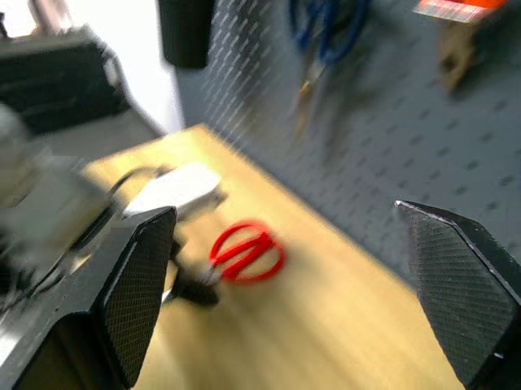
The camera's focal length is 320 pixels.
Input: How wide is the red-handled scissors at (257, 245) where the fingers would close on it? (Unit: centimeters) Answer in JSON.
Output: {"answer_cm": 9.0}
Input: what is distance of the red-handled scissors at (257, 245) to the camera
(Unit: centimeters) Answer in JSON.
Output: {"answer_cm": 39.6}
